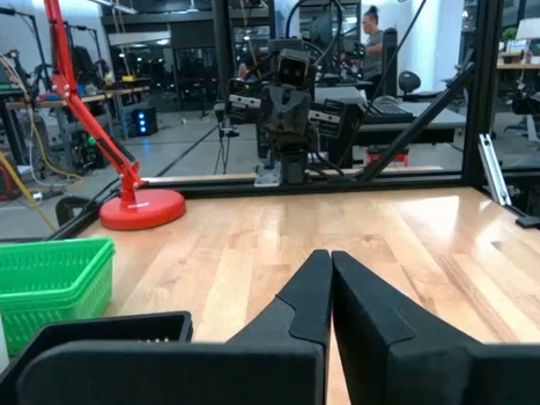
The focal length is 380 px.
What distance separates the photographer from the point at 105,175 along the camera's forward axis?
3832 millimetres

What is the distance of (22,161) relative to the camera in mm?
3772

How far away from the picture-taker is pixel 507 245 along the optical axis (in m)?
0.500

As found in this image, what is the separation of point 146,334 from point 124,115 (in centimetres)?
478.4

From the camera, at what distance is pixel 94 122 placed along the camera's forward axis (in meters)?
0.685

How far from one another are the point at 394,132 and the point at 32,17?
4.473 metres

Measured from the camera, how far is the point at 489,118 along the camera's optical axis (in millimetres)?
703

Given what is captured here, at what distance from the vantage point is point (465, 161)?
742mm

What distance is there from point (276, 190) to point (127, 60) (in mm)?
4578

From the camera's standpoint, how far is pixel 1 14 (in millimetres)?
4006

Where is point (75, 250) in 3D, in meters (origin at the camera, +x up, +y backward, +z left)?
(-0.054, -0.431, 0.217)

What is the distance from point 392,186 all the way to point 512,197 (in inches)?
10.48

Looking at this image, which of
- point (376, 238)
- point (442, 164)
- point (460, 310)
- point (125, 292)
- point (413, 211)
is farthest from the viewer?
point (442, 164)

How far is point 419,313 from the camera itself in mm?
66

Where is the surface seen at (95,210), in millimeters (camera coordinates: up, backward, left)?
(-14, -697, 315)

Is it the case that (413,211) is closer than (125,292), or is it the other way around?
(125,292)

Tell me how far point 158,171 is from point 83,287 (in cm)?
325.7

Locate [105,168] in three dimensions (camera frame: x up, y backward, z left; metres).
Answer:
(0.363, -4.090, 1.738)

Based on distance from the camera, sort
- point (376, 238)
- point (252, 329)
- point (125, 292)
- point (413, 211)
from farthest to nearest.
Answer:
1. point (413, 211)
2. point (376, 238)
3. point (125, 292)
4. point (252, 329)

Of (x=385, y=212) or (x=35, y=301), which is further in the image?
(x=385, y=212)

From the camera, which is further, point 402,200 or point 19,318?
point 402,200

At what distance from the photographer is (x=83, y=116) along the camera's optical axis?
68.5cm

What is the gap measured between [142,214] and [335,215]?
328 millimetres
